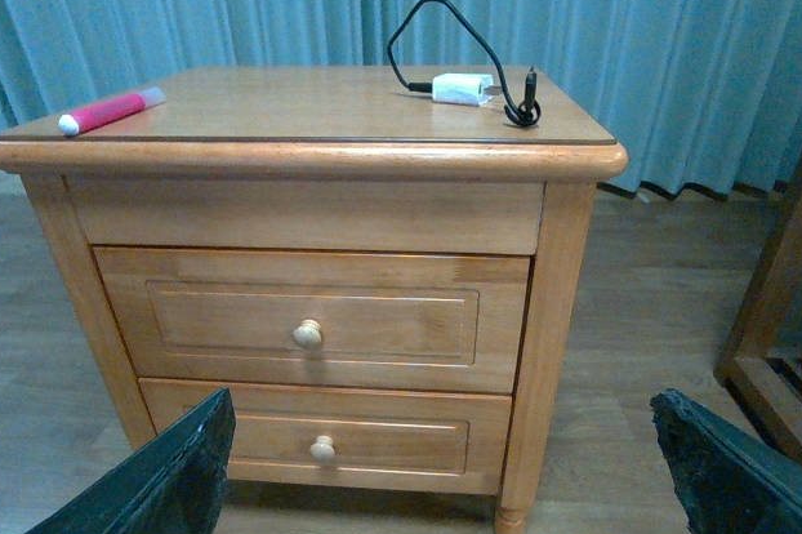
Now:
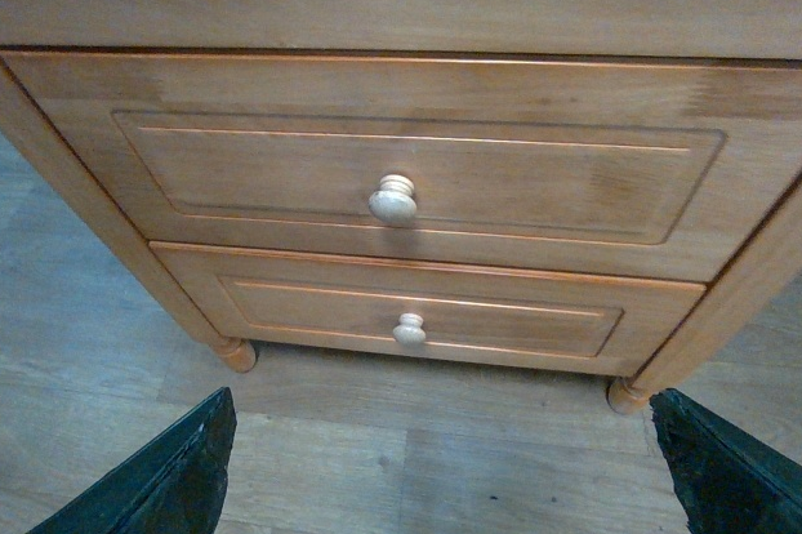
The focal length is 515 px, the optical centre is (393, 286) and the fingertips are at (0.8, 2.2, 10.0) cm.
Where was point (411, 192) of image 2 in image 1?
[318, 329]
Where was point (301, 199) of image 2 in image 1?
[251, 339]
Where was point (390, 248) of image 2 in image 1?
[308, 376]
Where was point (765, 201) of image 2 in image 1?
[516, 331]
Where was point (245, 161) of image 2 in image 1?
[220, 313]
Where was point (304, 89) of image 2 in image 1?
[259, 268]
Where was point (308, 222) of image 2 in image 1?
[254, 357]
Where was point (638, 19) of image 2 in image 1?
[418, 235]
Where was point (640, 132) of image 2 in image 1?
[436, 291]
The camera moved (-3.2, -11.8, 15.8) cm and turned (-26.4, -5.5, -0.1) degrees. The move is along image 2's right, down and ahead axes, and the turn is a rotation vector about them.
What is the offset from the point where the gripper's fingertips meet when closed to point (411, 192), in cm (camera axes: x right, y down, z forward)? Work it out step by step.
Same point in image 1: (318, 329)
Lens distortion: small
Corrected for the turn = (318, 329) rotated by (26.4, 5.5, 0.1) degrees = (365, 82)
Disparity in y = 82 - 192 = -110 px
Pixels from centre = 82 - 286 = -204 px
Depth = (focal length · move down - pixels from centre · move ahead) / disparity = (515 · (-11.8) - (-204) · 15.8) / (-110) = (-6077 - (-3223.2)) / (-110) = -2853.8 / (-110) = 25.9 cm
Right of the camera = (x - centre x) · depth / focal length = (411 - 393) · 25.9 / 515 = 0.9 cm
Down from the camera = (y - centre y) · depth / focal length = (192 - 286) · 25.9 / 515 = -4.7 cm
Offset = (right, down, depth) - fingertips = (0.9, -4.7, 25.9) - (0.8, 2.2, 10.0) = (0.1, -6.9, 15.9) cm
Between the fingers? no
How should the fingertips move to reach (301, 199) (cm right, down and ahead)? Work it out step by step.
Same point in image 1: (251, 339)
Lens distortion: small
Corrected for the turn = (251, 339) rotated by (26.4, 5.5, 0.1) degrees = (297, 94)
Disparity in y = 94 - 199 = -105 px
Pixels from centre = 94 - 286 = -192 px
Depth = (focal length · move down - pixels from centre · move ahead) / disparity = (515 · (-11.8) - (-192) · 15.8) / (-105) = (-6077 - (-3033.6)) / (-105) = -3043.4 / (-105) = 29.0 cm
Right of the camera = (x - centre x) · depth / focal length = (301 - 393) · 29.0 / 515 = -5.2 cm
Down from the camera = (y - centre y) · depth / focal length = (199 - 286) · 29.0 / 515 = -4.9 cm
Offset = (right, down, depth) - fingertips = (-5.2, -4.9, 29.0) - (0.8, 2.2, 10.0) = (-6.0, -7.1, 19.0) cm
Between the fingers? no
